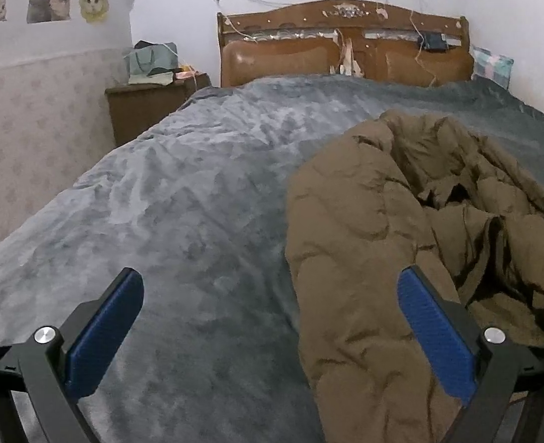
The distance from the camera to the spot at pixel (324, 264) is twenty-six centimetres.
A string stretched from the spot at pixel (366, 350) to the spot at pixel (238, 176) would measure forty-nine centimetres.
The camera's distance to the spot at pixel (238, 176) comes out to sixty-three centimetres.
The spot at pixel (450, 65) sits one hundred sixty-one centimetres from the camera.
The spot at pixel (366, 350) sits nineteen centimetres from the camera.
